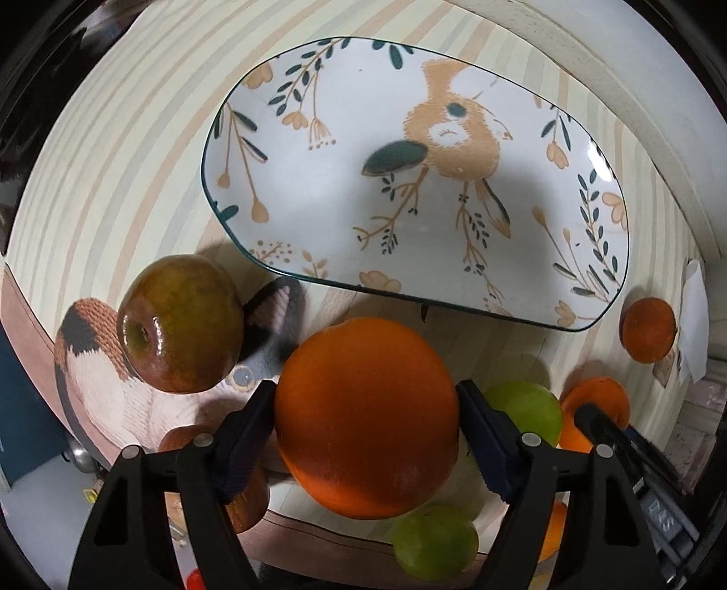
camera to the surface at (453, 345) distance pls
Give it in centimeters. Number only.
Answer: 15.0
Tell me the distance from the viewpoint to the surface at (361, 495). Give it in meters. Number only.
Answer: 0.079
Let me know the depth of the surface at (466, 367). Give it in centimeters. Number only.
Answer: 15.1
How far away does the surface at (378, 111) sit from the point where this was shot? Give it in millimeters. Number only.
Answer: 133
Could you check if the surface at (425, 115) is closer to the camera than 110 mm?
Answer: No.
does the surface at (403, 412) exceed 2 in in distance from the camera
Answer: Yes.
